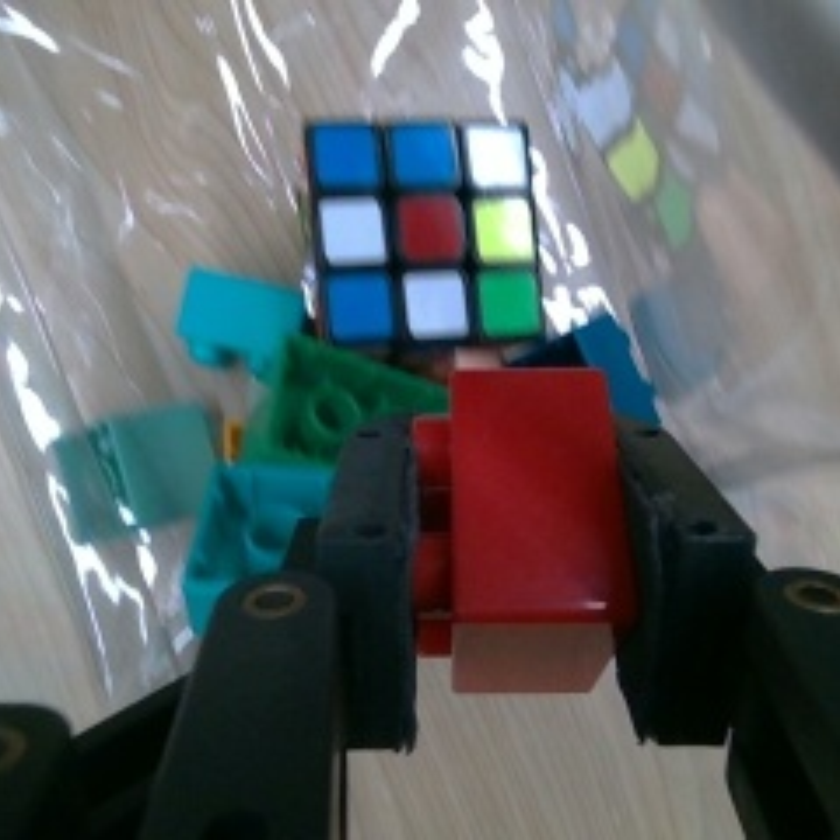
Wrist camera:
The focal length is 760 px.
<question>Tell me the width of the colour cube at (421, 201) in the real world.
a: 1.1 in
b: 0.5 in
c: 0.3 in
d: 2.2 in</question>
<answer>d</answer>
